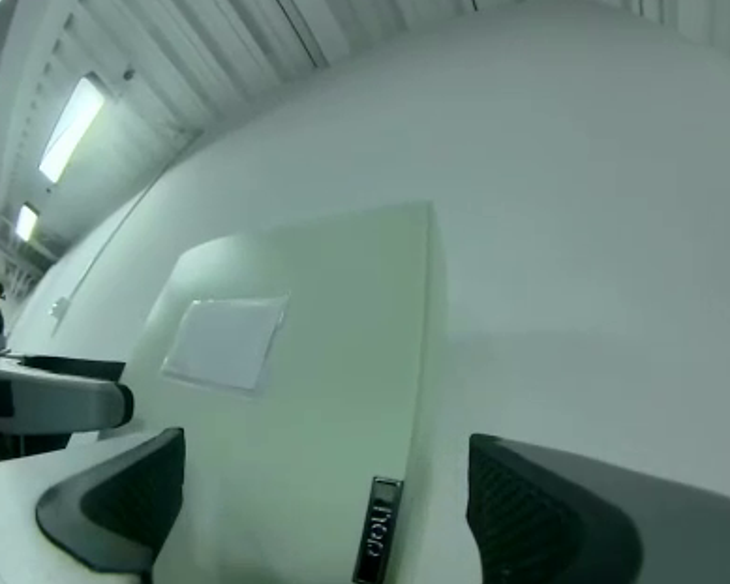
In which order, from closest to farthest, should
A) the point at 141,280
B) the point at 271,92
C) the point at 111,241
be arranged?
the point at 141,280
the point at 111,241
the point at 271,92

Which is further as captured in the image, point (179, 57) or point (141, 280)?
point (179, 57)

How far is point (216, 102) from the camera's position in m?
1.31

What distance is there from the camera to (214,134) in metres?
1.16

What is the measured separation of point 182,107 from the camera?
4.332ft

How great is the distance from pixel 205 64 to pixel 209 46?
111 mm

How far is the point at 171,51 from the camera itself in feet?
3.39

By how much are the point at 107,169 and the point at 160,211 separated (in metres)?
1.80

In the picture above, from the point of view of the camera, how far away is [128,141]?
1476mm

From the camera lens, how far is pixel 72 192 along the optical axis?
185.9cm

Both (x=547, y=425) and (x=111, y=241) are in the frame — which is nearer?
(x=547, y=425)

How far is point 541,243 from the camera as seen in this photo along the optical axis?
257mm

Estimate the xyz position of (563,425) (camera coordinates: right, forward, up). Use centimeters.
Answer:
(14.1, 17.3, -9.2)

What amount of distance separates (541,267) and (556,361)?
8.9 cm

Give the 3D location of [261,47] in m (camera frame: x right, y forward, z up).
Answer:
(-0.473, 1.081, 1.223)

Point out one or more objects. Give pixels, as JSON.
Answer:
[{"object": "small black tag", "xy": [376, 530]}]

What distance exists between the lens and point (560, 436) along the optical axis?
170mm

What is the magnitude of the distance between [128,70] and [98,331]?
66.70 inches
